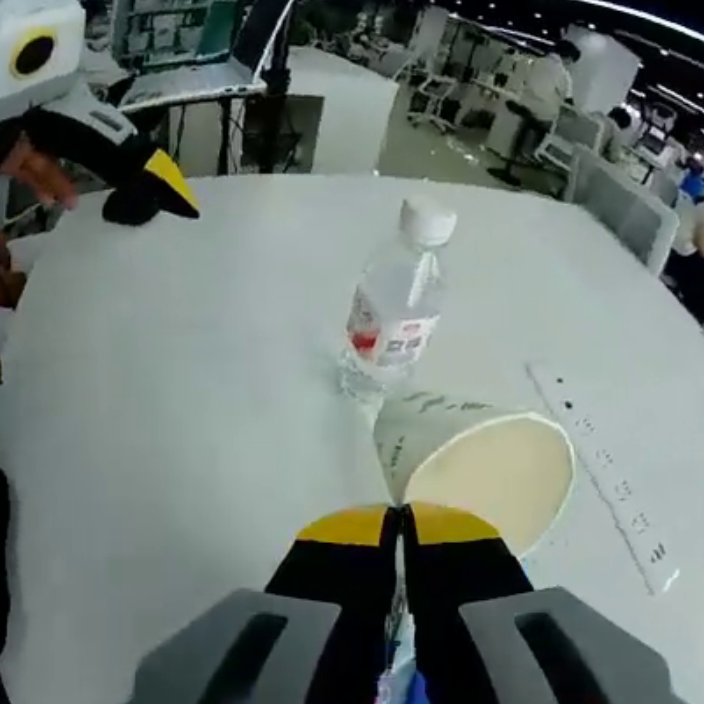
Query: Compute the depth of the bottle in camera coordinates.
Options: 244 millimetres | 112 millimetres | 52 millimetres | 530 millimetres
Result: 244 millimetres
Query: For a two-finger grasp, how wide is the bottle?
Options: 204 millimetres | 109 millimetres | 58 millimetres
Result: 58 millimetres
